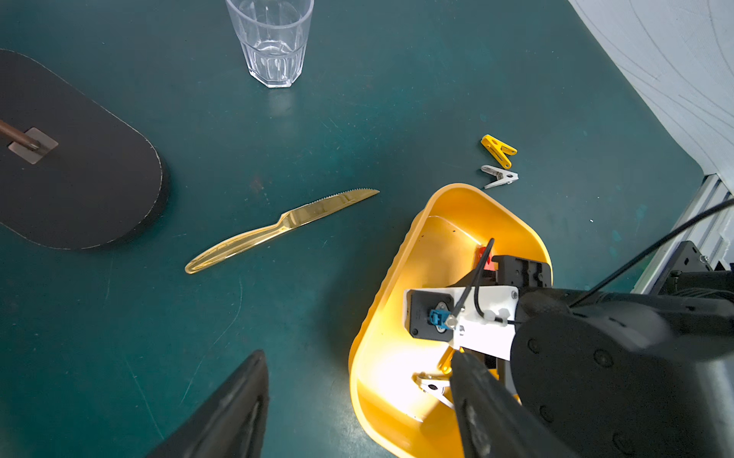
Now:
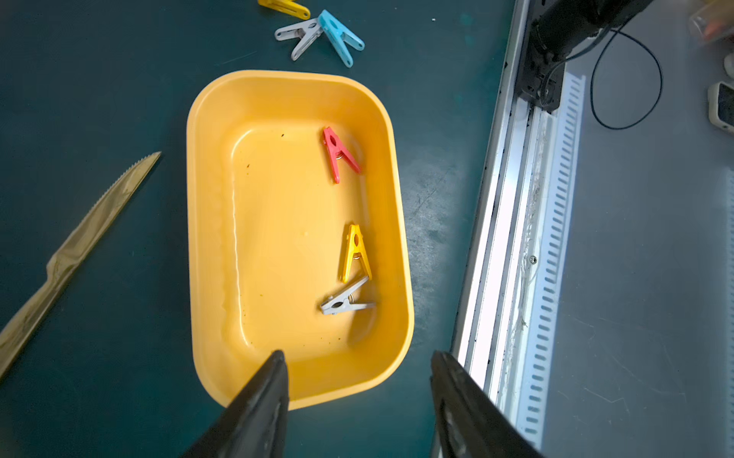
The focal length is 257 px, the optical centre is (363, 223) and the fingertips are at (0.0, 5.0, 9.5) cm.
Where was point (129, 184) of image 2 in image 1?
[353, 197]
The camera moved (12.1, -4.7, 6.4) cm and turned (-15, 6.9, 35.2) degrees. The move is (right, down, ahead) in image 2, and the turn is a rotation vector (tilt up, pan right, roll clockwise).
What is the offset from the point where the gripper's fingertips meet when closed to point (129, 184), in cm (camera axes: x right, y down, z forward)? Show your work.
Same point in image 1: (353, 197)
Lens distortion: small
Without the rotation = (353, 197) rotated by (15, -6.9, -35.2) degrees = (287, 150)
Disparity in x = 287 − 129 = 158 px
Pixels from centre = 287 − 363 = -76 px
Depth = (focal length × move right − pixels from centre × move ahead) / disparity = (257 × 12.1 − (-76) × 6.4) / 158 = (3109.7 − (-486.4)) / 158 = 3596.1 / 158 = 22.8 cm
Right of the camera ≈ -20.9 cm
Down from the camera ≈ -3.2 cm
Offset = (right, down, depth) − fingertips = (-20.9, -3.2, 22.8) − (0.0, 5.0, 9.5) = (-20.9, -8.2, 13.3) cm
Would closing now pinch that exact spot? no
